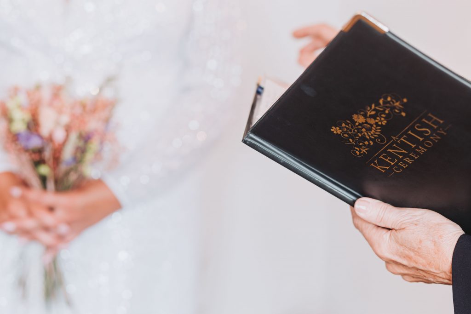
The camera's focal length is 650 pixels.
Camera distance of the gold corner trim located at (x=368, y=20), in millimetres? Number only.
771
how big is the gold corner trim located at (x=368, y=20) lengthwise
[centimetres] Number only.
4.6
